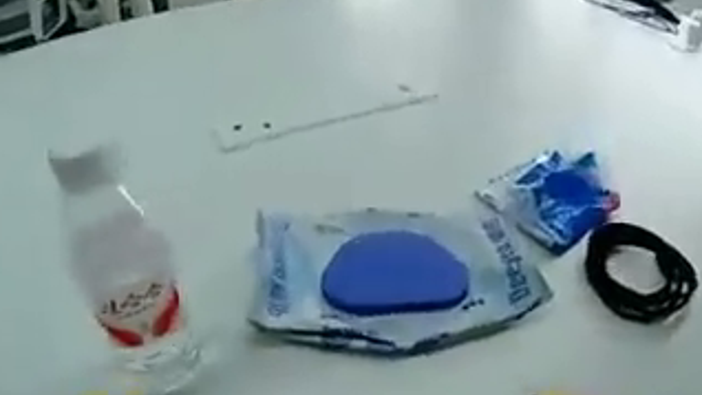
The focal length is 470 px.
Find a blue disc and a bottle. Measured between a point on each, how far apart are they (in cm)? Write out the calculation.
Blue disc: at (387, 272), depth ≈ 34.4 cm
Bottle: at (115, 250), depth ≈ 19.6 cm
Difference in the image plane ≈ 14.3 cm
Depth difference = 34.4 - 19.6 = 14.8 cm
Total distance = √(difference in the image plane² + depth difference²) = √(14.3² + 14.8²) = 20.6 cm
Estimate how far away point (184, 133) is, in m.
0.515
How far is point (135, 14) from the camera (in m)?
2.538
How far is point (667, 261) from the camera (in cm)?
34.5
